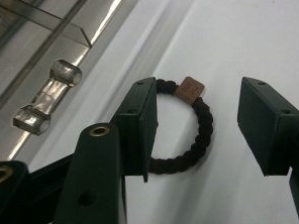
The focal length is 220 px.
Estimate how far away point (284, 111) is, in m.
0.076
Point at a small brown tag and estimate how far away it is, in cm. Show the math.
Location: (191, 89)
Endpoints: (181, 85), (199, 96)
Size in pixels = √((199 − 181)² + (96 − 85)²) = 21 px
Actual size ≈ 1.4 cm
Distance = focal length × actual size / size in pixels = 220 × 1.4 / 21 = 14.7 cm
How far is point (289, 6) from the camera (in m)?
0.172
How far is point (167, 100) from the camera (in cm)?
14.2
